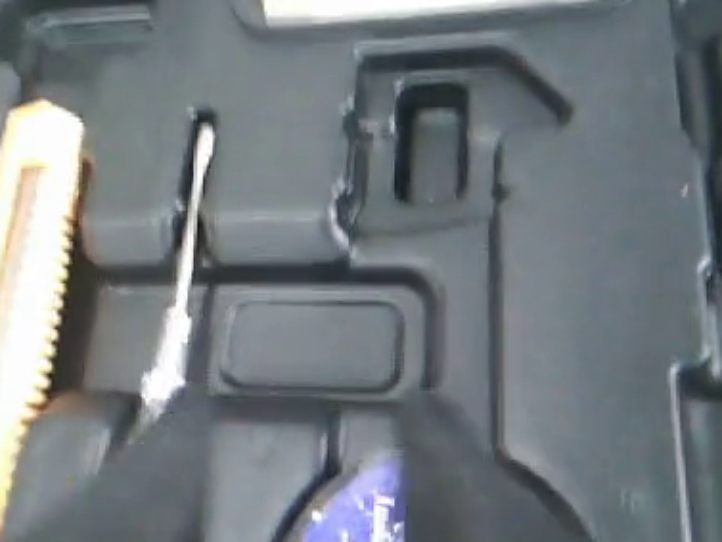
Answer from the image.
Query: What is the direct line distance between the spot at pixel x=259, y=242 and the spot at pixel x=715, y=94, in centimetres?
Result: 11.0 cm
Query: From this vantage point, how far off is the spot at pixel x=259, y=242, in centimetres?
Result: 22.2 cm
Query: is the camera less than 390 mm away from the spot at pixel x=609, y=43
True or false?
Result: true
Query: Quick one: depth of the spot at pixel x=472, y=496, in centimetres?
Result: 9.1 cm
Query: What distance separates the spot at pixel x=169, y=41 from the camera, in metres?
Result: 0.251 m
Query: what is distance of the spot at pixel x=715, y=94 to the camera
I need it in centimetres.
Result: 22.4 cm
